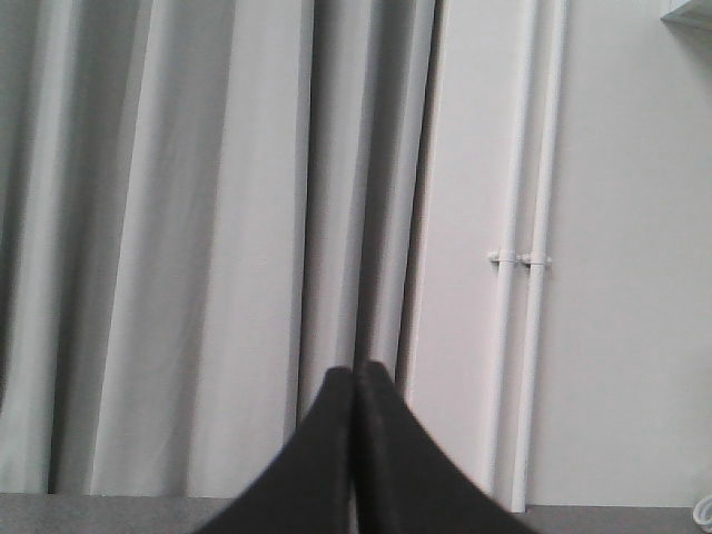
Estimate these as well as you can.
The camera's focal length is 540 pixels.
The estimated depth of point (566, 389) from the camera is 31 inches.
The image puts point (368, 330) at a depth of 30 inches.
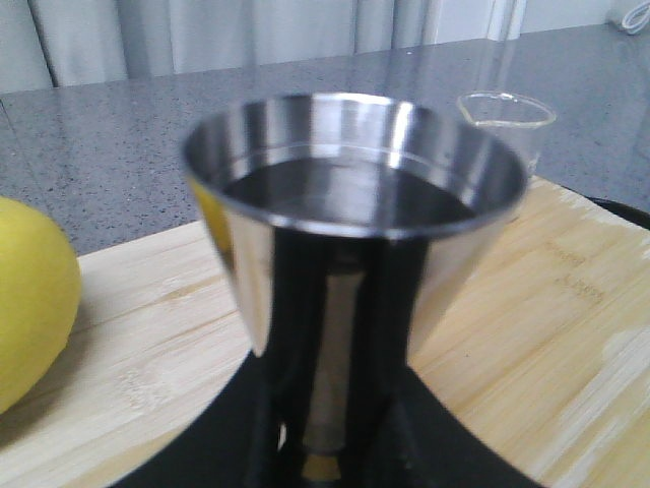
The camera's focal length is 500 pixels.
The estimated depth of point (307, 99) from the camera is 4 inches.
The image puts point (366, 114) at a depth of 4 inches.
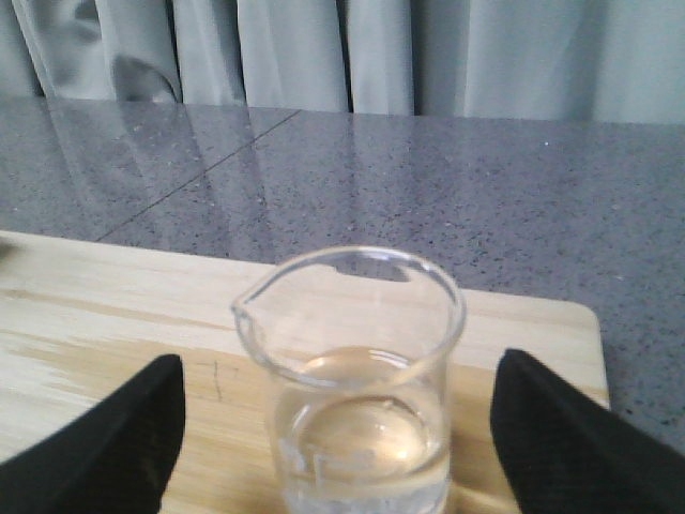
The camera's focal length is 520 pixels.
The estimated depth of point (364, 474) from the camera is 5 inches.
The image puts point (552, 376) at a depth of 4 inches.
